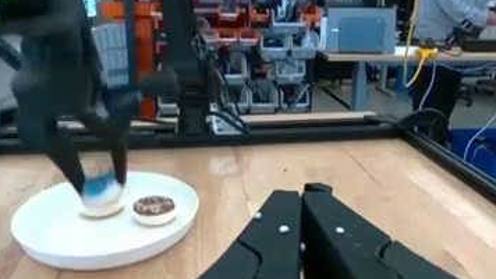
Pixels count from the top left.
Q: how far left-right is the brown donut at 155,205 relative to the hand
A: 12.5 centimeters left
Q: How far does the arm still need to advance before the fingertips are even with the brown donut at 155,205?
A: 35.1 centimeters
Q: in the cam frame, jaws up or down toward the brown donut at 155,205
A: Down
